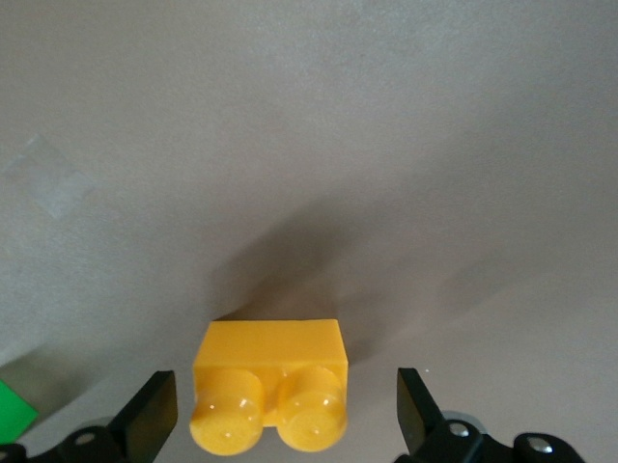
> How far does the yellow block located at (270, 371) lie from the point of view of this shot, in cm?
About 15.2 centimeters.
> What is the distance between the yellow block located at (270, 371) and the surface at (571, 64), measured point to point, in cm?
Best guess: 18.7 centimeters.
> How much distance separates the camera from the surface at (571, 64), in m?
That's 0.165 meters.
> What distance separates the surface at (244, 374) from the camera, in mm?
About 150 millimeters.
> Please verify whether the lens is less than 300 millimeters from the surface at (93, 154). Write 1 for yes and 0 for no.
1
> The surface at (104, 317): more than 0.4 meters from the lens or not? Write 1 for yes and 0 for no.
0
